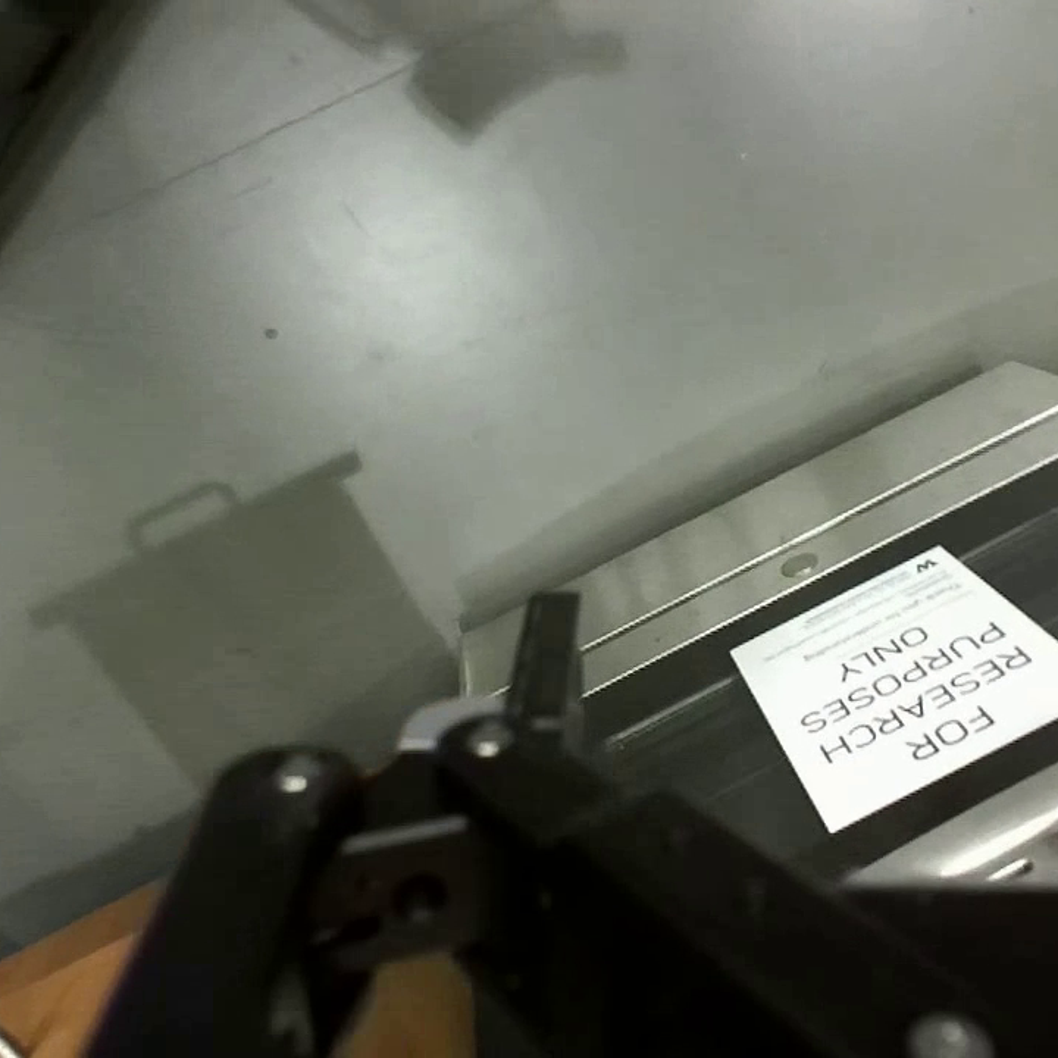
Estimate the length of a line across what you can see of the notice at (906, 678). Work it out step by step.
Actual span ≈ 21.6 cm
Edge pixels: (781, 742), (1027, 617)
Span in the image = √((1027 - 781)² + (742 - 617)²) = 276 px
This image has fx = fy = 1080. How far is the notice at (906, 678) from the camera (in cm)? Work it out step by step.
Depth = focal length · actual span / span in the image = 1080 · 21.6 / 276 = 84.5 cm
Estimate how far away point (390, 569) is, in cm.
130.4
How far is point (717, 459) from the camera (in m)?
1.35
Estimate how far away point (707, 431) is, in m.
1.34
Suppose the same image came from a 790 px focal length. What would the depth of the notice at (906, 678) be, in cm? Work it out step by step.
Depth = focal length · actual span / span in the image = 790 · 21.6 / 276 = 61.8 cm
